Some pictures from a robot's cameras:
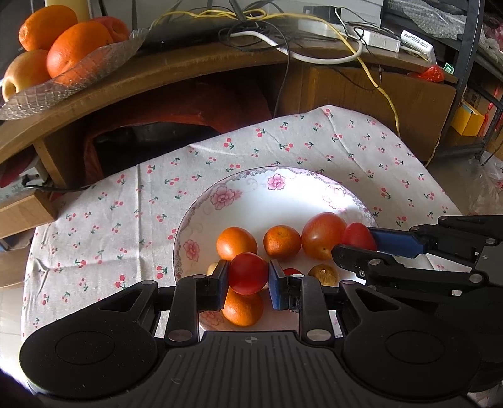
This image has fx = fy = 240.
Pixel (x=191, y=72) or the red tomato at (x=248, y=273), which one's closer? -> red tomato at (x=248, y=273)
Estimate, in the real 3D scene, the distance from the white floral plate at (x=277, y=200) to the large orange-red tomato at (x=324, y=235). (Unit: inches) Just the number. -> 3.0
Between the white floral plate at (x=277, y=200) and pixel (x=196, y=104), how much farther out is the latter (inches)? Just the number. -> 3.3
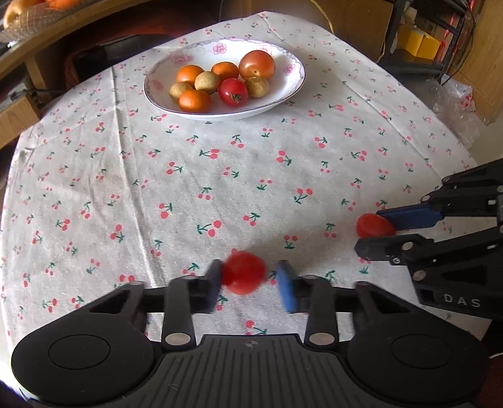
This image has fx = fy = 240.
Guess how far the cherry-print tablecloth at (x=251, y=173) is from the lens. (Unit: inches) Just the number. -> 8.3
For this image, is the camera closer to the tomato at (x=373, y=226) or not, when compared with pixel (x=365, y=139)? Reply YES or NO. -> YES
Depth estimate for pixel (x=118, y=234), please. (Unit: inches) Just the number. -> 7.0
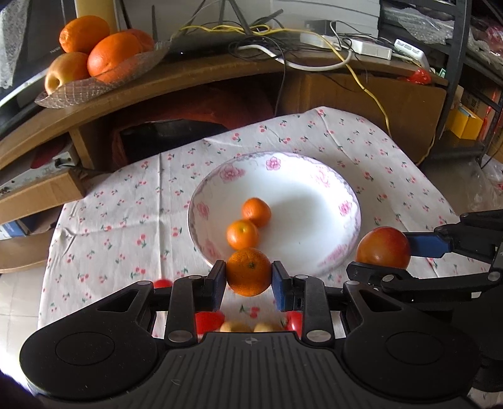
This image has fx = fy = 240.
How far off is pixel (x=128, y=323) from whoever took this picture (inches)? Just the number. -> 2.4
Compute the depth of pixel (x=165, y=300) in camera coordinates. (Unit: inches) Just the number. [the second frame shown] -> 3.2
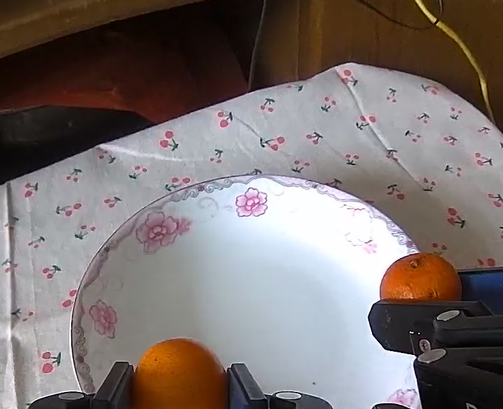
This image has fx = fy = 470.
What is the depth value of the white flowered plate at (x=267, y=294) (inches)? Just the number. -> 10.1
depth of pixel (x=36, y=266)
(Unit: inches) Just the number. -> 11.0
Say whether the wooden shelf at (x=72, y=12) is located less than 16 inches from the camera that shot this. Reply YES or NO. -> YES
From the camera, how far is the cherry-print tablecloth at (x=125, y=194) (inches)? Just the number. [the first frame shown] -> 10.8
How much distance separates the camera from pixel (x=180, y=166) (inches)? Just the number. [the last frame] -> 13.6
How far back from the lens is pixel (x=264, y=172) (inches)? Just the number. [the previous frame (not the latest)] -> 11.9
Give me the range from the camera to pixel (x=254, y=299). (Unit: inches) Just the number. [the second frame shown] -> 6.2
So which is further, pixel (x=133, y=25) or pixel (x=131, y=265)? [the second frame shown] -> pixel (x=133, y=25)
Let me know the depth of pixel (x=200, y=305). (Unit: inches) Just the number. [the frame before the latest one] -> 4.0
